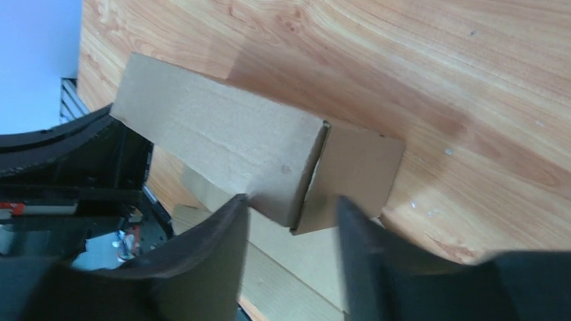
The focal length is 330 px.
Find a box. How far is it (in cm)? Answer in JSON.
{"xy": [266, 150], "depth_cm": 13.9}
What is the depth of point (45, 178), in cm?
20.7
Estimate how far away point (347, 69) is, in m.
0.22
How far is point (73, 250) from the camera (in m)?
0.24
